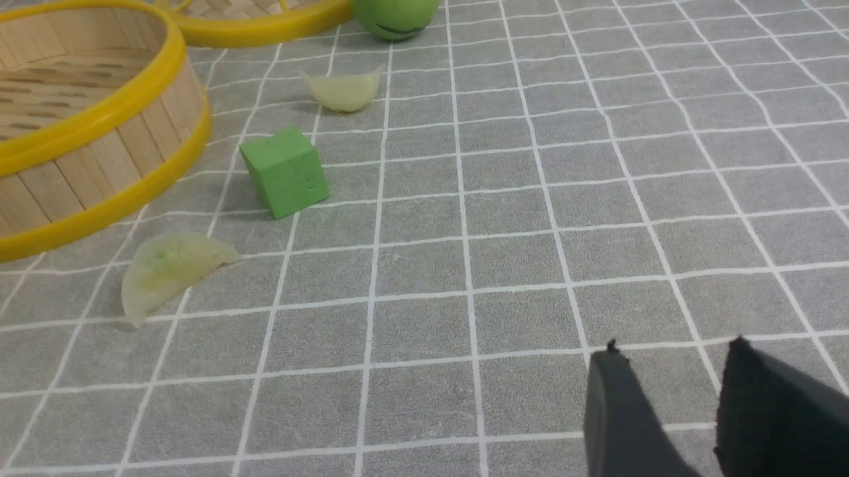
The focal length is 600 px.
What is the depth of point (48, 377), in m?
0.29
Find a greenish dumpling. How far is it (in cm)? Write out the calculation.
Pixel: (166, 267)
Edge pixels: (121, 297), (212, 238)
Apparent span = √((212 − 121)² + (297 − 238)²) = 108 px
Physical span ≈ 5.3 cm
Depth = focal length × physical span ÷ apparent span = 600 × 5.3 ÷ 108 = 29.4 cm
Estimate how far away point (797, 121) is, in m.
0.38
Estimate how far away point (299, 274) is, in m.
0.32
